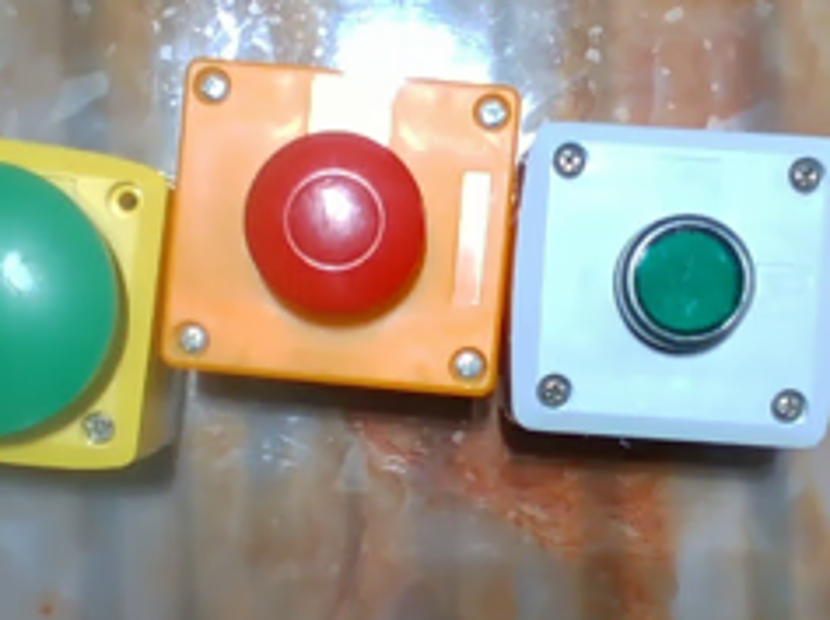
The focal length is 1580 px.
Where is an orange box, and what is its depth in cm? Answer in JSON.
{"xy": [407, 341], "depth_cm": 36.2}
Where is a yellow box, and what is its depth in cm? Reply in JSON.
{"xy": [113, 429], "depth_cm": 36.3}
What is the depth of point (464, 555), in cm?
42.9
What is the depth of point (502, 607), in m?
0.430
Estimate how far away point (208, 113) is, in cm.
36.5
